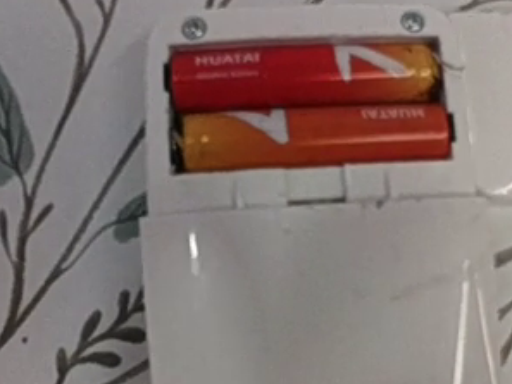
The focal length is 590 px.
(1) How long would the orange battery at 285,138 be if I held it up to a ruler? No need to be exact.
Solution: Somewhere around 2 inches.
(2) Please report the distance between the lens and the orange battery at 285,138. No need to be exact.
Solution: That's 4 inches.
